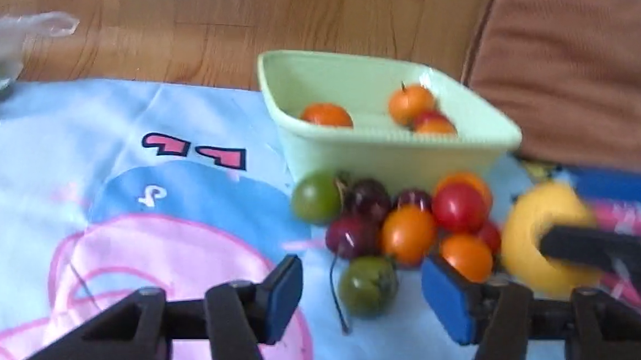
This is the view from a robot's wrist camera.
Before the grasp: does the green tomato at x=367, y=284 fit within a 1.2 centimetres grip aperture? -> No
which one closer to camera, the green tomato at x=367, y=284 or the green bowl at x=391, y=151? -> The green tomato, it seems.
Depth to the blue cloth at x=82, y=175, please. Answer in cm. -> 21.6 centimetres, roughly.
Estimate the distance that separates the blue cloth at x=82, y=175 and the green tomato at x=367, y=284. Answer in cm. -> ~19.2 centimetres
